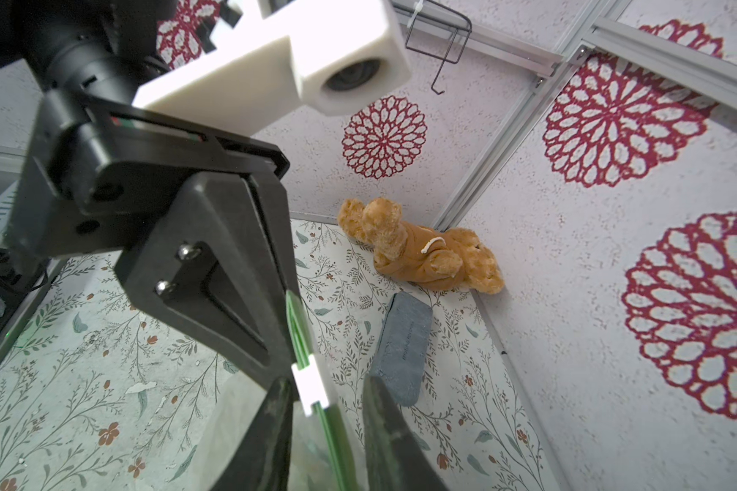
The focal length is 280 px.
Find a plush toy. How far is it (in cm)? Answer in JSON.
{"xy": [445, 261], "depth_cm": 44.8}
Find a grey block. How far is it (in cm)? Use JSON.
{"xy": [397, 365], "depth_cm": 40.9}
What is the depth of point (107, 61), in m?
0.111
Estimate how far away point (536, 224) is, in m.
0.513
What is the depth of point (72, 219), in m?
0.081
